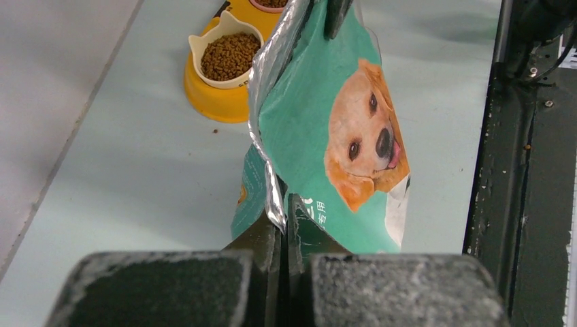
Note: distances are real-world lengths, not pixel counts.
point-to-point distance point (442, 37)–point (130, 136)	59 centimetres
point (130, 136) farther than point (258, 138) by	43 centimetres
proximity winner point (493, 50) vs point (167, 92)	point (493, 50)
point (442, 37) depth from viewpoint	51 centimetres
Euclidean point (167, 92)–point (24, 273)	40 centimetres
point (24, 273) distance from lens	50 centimetres
